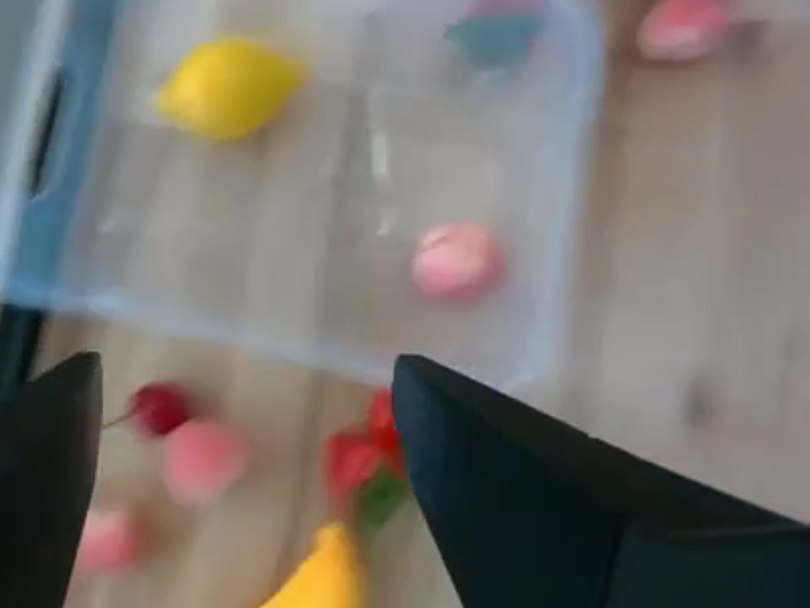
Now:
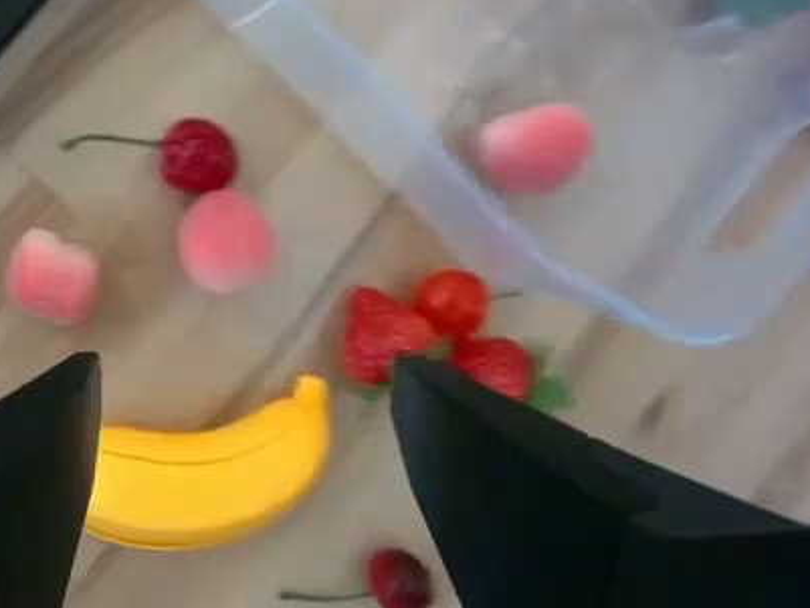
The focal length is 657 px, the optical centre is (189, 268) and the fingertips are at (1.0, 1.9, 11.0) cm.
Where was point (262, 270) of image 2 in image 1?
[243, 464]
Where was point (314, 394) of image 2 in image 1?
[331, 539]
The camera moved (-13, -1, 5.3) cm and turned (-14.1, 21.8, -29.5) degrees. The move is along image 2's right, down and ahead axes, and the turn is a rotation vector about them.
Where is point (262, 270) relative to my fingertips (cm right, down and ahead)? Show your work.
In image 1: (243, 464)
Lens distortion: small
Corrected for the turn = (243, 464) rotated by (14.1, -21.8, 29.5) degrees = (-67, 245)
Parallax in x = -67 - 262 = -329 px
Pixels from centre = -67 - 189 = -256 px
Depth = (focal length × move right - pixels from centre × move ahead) / parallax = (657 × (-13) - (-256) × 5.3) / (-329) = (-8541 - (-1356.8)) / (-329) = -7184.2 / (-329) = 21.8 cm
Right of the camera = (x - centre x) × depth / focal length = (262 - 189) × 21.8 / 657 = 2.4 cm
Down from the camera = (y - centre y) × depth / focal length = (270 - 268) × 21.8 / 657 = 0.1 cm
From the fingertips = (right, down, depth) - fingertips = (2.4, 0.1, 21.8) - (1.0, 1.9, 11.0) = (1.4, -1.8, 10.8) cm
Between the fingers? no
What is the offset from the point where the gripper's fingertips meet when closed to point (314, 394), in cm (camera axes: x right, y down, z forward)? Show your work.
In image 1: (331, 539)
Lens distortion: small
Corrected for the turn = (331, 539) rotated by (14.1, -21.8, 29.5) degrees = (-19, 343)
Parallax in x = -19 - 314 = -333 px
Pixels from centre = -19 - 189 = -208 px
Depth = (focal length × move right - pixels from centre × move ahead) / parallax = (657 × (-13) - (-208) × 5.3) / (-333) = (-8541 - (-1102.4)) / (-333) = -7438.6 / (-333) = 22.3 cm
Right of the camera = (x - centre x) × depth / focal length = (314 - 189) × 22.3 / 657 = 4.2 cm
Down from the camera = (y - centre y) × depth / focal length = (394 - 268) × 22.3 / 657 = 4.3 cm
From the fingertips = (right, down, depth) - fingertips = (4.2, 4.3, 22.3) - (1.0, 1.9, 11.0) = (3.2, 2.4, 11.3) cm
Between the fingers? no
